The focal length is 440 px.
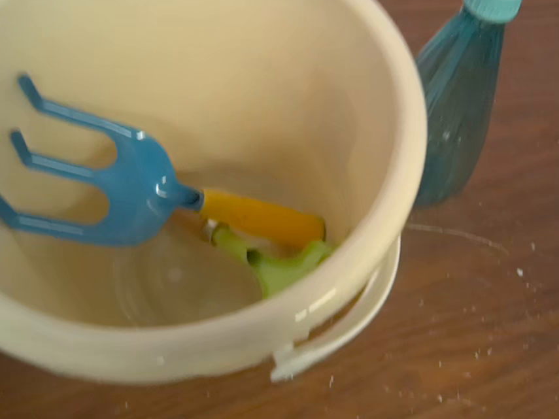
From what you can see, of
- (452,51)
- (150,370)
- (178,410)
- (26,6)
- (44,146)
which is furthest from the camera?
(178,410)

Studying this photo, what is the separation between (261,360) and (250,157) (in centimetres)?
22.2

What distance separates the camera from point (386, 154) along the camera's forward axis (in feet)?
0.64

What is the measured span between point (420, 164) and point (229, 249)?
17.1cm

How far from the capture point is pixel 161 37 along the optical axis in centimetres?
26.4

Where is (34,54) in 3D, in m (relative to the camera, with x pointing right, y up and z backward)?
(-0.122, 0.073, -0.224)

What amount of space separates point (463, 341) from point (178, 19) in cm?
28.8

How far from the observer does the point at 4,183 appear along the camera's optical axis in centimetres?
21.5

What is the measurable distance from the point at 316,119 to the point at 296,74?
0.03m

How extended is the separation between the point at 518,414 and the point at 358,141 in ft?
0.72

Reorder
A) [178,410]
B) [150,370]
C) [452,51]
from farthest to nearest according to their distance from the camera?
[178,410], [452,51], [150,370]

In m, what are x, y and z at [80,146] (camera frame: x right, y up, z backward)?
(-0.118, 0.036, -0.269)

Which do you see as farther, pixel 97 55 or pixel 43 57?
pixel 97 55

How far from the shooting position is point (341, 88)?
24.9 centimetres

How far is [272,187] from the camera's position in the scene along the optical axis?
1.197ft

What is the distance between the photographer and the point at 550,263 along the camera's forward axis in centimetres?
35.9

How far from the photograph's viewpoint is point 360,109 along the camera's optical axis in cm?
23.6

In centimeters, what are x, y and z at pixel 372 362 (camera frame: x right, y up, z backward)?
(6.8, -10.2, -32.2)

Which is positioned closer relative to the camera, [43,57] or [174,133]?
[43,57]

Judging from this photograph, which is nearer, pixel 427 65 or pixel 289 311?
pixel 289 311

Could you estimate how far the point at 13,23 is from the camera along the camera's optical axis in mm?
209

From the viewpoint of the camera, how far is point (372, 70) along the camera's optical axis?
0.703 ft

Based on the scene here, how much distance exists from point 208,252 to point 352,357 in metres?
0.13
